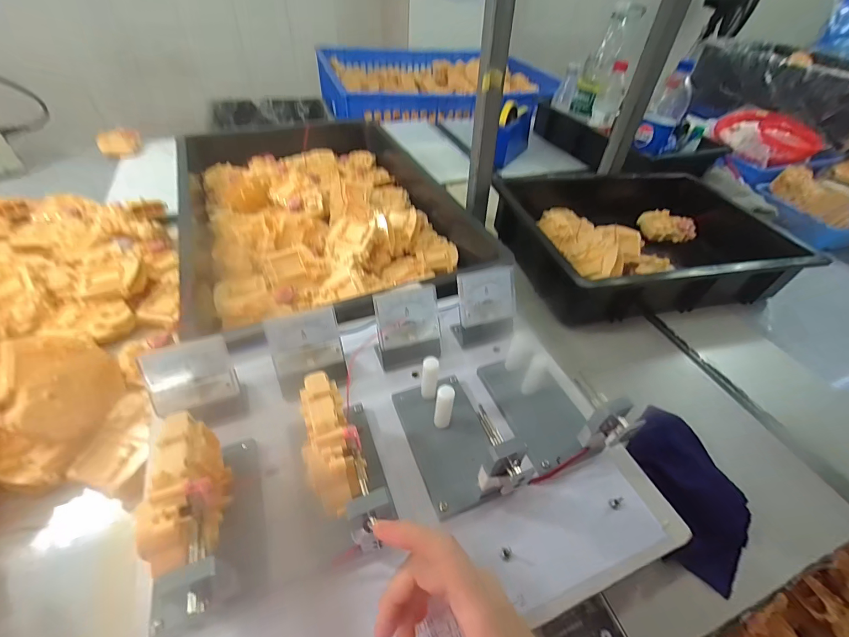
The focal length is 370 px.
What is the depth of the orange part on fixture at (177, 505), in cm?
25.6
